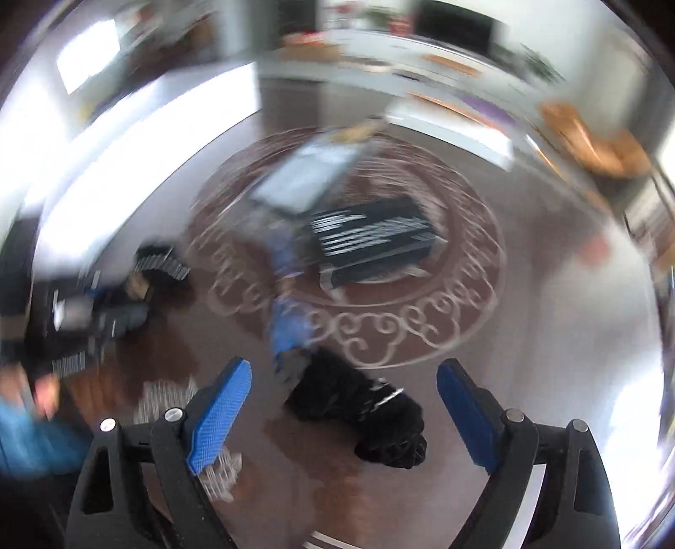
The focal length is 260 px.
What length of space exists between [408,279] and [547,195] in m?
0.338

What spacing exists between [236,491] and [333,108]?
54.5 centimetres

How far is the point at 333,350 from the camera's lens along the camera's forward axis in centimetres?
20.4

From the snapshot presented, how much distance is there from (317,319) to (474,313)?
0.475ft

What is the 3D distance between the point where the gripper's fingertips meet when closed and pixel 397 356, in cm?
8.8

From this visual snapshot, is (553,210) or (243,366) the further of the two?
(553,210)

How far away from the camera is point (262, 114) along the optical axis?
37.8 centimetres

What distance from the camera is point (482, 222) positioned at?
0.274m

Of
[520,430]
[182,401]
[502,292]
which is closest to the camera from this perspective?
[520,430]

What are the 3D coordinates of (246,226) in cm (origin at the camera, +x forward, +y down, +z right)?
(25.5, -6.6, -10.0)

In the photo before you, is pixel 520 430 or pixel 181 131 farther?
pixel 181 131

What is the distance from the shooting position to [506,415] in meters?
0.066

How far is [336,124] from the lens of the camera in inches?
14.00

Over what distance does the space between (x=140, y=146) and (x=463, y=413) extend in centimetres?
41.9

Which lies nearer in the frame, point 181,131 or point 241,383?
point 241,383

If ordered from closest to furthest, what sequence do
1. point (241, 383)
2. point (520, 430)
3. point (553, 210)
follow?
point (520, 430), point (241, 383), point (553, 210)

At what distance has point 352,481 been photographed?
6.21 inches

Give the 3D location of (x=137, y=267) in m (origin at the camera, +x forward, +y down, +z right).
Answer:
(0.195, -0.022, -0.199)

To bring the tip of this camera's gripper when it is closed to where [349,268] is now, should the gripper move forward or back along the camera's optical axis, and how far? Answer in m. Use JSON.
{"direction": "forward", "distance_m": 0.071}

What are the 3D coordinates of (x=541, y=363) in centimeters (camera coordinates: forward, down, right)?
(19.9, 7.4, 20.2)

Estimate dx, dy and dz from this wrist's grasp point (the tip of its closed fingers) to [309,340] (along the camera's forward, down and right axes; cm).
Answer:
(7.7, 0.4, -2.7)

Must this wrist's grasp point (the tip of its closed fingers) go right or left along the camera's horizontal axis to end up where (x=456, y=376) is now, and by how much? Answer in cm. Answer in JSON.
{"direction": "right", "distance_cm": 4.5}

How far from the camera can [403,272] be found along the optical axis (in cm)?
23.8

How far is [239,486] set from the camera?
14.9cm

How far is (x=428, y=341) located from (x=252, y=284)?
162 millimetres

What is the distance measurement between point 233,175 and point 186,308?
18.5 cm

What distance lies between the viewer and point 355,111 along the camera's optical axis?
38.3 cm
